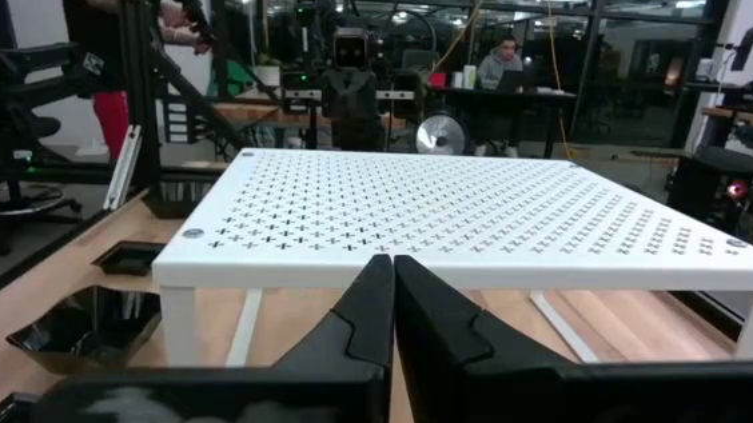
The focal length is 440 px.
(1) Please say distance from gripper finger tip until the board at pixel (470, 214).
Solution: 17.3 cm.
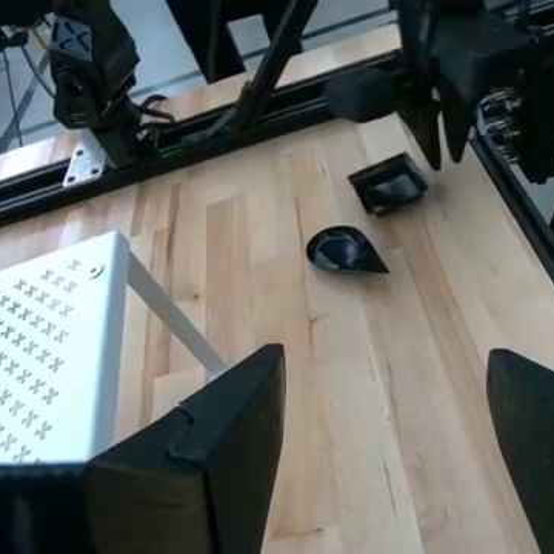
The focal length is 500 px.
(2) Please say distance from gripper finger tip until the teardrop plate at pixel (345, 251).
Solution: 31.2 cm.
